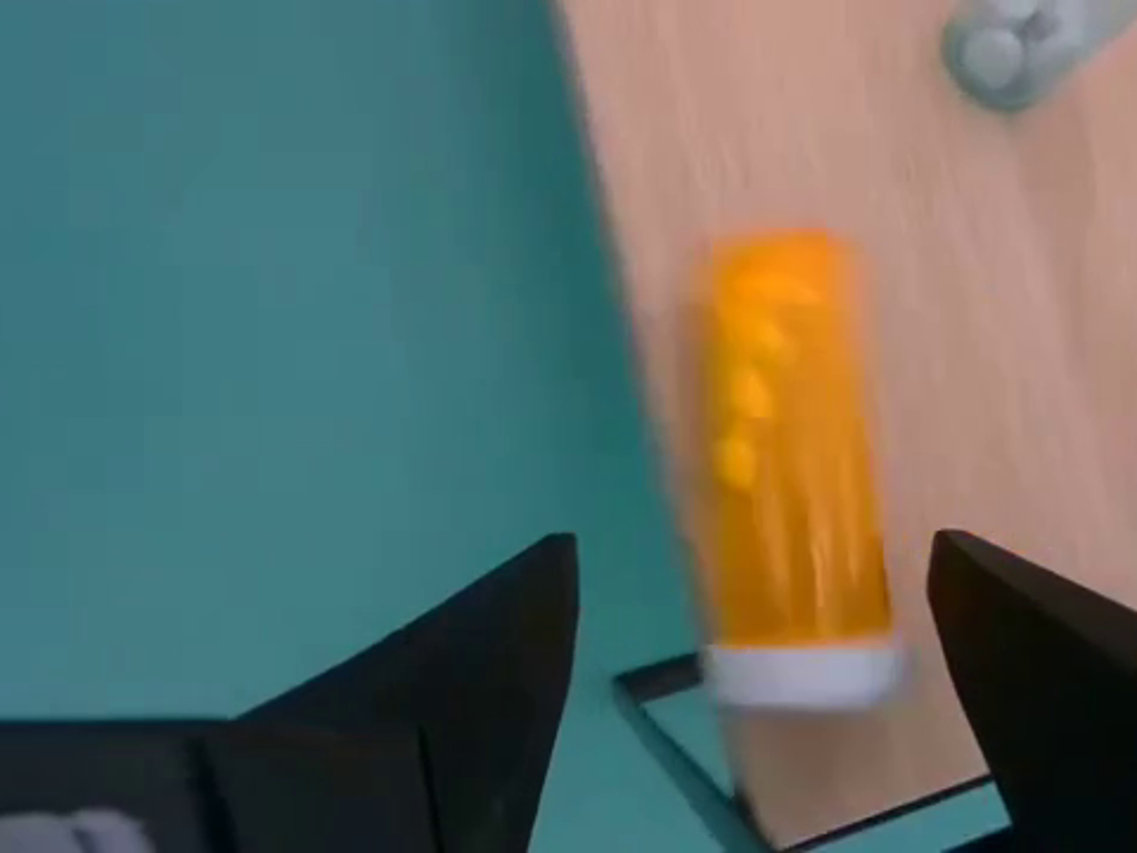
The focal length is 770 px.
Test: the blurred orange bottle near x=794, y=463 width greater than 0.5 inches? Write 1 for yes and 0 for no. Answer: 1
What would a ruler say the blurred orange bottle near x=794, y=463 is, lengthwise in inches? Answer: 2.8 inches
distance from camera to the board near x=1102, y=427 in inches? Answer: 5.3 inches
